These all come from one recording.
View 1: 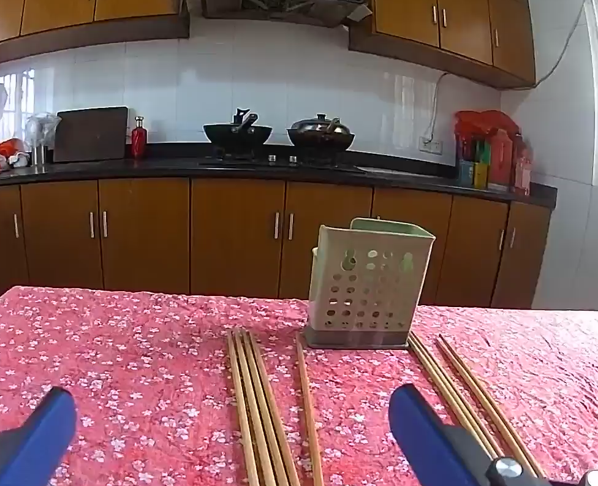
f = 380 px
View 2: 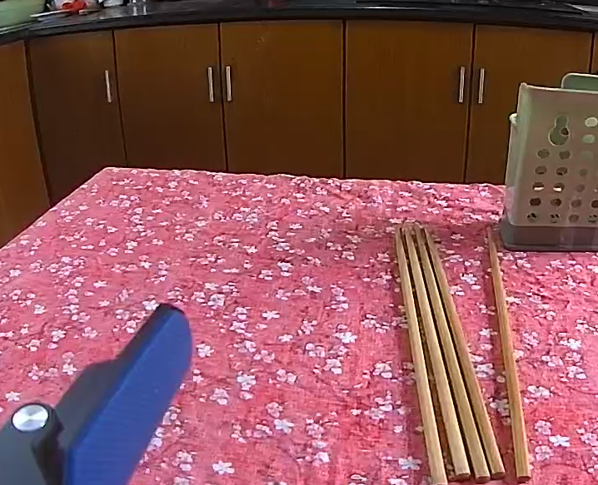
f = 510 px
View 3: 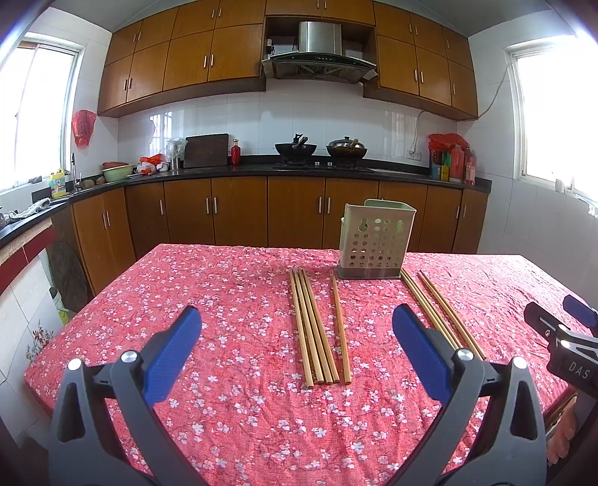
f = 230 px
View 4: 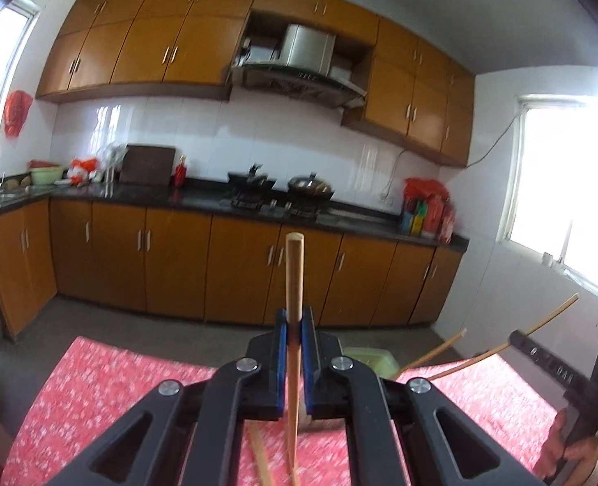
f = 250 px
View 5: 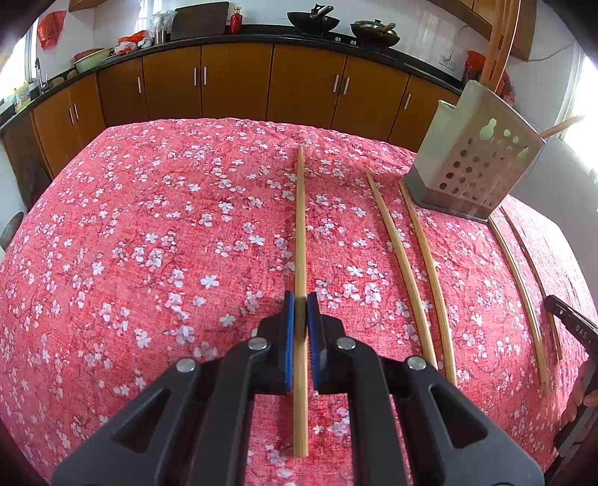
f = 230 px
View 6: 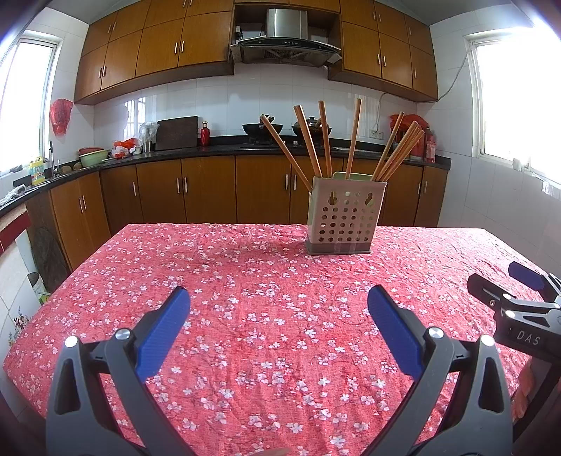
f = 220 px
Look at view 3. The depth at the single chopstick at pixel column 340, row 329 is 1.0 ft.
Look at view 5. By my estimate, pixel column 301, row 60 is 2.9 ft from the camera.
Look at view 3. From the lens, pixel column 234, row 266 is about 1.5 ft away.
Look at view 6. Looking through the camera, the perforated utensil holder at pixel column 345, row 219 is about 1.2 ft away.
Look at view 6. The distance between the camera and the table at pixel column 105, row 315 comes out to 0.7 ft.
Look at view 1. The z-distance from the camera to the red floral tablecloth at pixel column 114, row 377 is 1.0 ft.
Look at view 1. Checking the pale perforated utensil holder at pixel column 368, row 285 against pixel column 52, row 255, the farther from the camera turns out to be pixel column 52, row 255.
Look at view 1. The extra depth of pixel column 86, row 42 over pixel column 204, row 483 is 4.5 ft.
